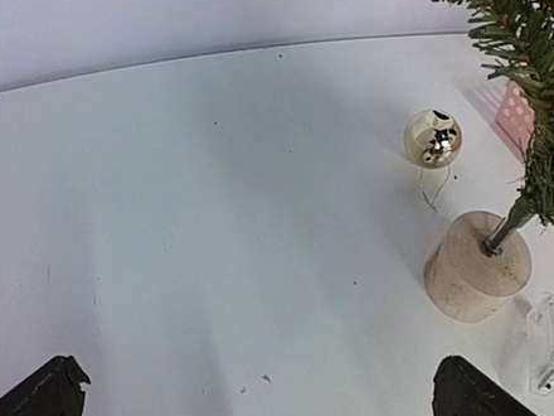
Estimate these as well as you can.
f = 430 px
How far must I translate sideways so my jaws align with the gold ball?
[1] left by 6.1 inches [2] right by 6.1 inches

2

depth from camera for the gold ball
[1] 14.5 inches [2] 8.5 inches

1

